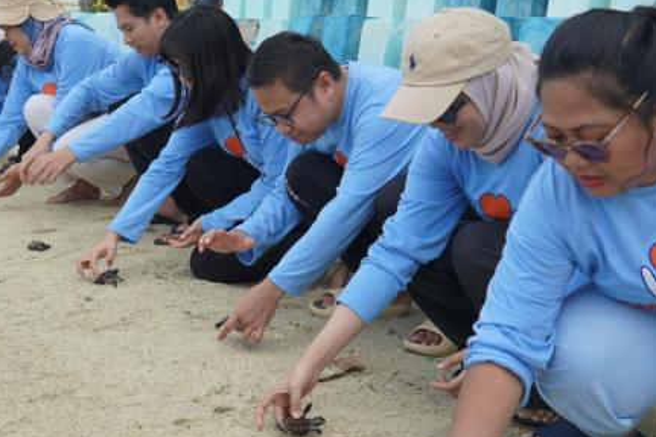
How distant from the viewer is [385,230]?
2478 millimetres

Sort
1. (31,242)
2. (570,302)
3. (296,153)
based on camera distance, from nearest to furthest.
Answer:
(570,302)
(296,153)
(31,242)

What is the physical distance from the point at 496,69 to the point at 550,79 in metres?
0.57

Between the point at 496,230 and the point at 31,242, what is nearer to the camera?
the point at 496,230

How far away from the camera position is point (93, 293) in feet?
11.3

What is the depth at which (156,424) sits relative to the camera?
2.42 metres

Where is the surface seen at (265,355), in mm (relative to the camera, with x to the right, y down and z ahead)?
(-166, 364, 2937)

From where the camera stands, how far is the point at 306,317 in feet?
11.0

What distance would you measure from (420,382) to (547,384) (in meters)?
0.78

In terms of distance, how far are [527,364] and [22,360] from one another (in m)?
1.43

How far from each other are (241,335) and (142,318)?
31 centimetres

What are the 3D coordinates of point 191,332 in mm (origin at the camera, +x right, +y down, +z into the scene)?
(-386, 321, 3102)

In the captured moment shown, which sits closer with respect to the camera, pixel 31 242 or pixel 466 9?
pixel 466 9

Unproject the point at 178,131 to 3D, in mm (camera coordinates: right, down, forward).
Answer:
(-509, -296, 3755)

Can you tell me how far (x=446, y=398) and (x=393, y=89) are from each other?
0.87 m

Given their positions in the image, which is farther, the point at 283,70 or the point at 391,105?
the point at 283,70

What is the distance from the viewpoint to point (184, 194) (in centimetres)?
434

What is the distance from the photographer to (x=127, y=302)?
337 cm

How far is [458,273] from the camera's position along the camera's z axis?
2571mm

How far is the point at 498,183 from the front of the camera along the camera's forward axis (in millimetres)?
2561

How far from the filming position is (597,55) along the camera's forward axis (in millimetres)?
1735

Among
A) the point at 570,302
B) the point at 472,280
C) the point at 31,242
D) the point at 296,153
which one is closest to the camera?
the point at 570,302

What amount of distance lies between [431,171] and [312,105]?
0.48 m
